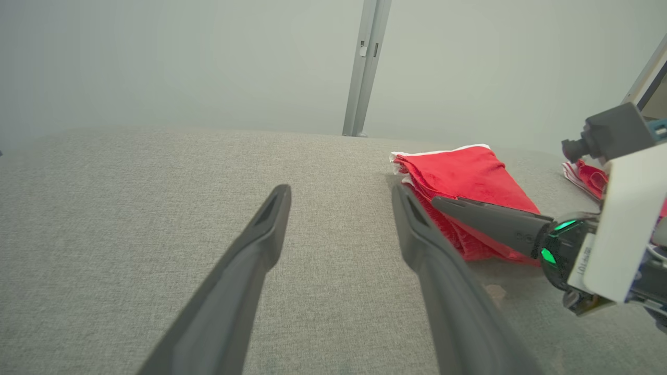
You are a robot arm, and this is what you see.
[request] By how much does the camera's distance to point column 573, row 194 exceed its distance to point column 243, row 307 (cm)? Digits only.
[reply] 33.2
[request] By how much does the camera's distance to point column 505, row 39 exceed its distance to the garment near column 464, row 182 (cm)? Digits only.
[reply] 44.2
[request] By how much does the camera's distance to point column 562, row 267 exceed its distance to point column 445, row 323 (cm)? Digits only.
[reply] 9.3
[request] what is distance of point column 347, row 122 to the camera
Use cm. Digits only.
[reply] 77.8
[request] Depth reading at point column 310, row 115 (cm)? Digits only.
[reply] 74.6
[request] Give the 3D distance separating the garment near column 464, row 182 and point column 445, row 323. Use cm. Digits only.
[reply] 23.7
